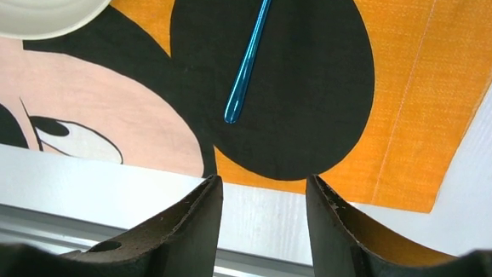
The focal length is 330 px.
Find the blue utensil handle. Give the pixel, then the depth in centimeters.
257,28, 20.5 cm

